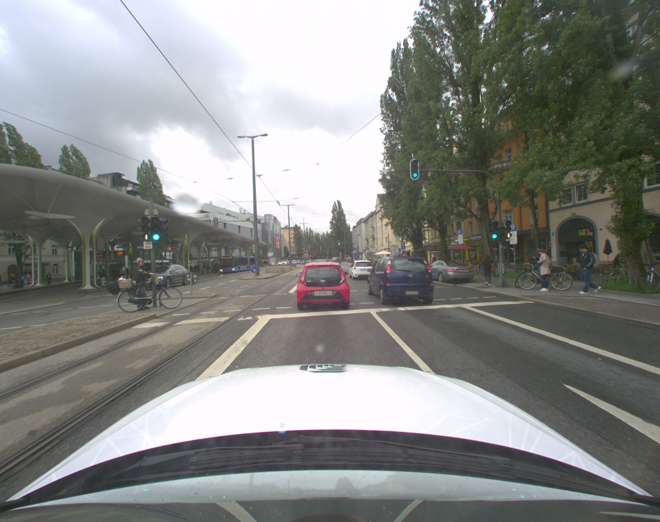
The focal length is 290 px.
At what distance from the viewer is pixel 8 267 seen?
45.1 m

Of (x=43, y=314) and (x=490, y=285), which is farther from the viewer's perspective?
(x=490, y=285)

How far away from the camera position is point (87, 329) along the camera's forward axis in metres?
6.22

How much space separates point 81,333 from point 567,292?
49.9 feet

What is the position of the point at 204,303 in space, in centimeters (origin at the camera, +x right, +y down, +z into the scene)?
(-485, 160, 1079)

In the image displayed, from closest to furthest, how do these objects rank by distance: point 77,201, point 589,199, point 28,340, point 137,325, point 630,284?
point 28,340 < point 137,325 < point 630,284 < point 77,201 < point 589,199

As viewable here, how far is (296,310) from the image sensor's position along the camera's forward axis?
853 cm

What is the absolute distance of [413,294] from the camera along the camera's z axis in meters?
8.97

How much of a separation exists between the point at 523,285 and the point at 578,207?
1587 cm

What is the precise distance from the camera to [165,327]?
6770 mm

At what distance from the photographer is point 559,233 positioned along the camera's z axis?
2534 centimetres

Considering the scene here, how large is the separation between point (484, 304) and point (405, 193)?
940 inches

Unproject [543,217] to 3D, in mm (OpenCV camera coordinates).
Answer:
(19563, -3966, 27014)

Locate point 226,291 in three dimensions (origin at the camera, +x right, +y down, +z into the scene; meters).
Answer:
(-5.44, 1.58, 14.72)

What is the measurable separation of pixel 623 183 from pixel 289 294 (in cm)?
1246

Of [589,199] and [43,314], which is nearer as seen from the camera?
[43,314]

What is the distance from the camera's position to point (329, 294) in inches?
325

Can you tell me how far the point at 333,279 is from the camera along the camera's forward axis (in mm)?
8297

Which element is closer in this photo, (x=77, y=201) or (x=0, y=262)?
(x=77, y=201)

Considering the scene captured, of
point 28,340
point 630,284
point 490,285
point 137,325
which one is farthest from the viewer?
point 490,285

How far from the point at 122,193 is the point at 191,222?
1177cm

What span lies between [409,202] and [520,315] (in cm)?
2498

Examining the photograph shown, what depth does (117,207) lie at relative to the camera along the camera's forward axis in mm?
20912
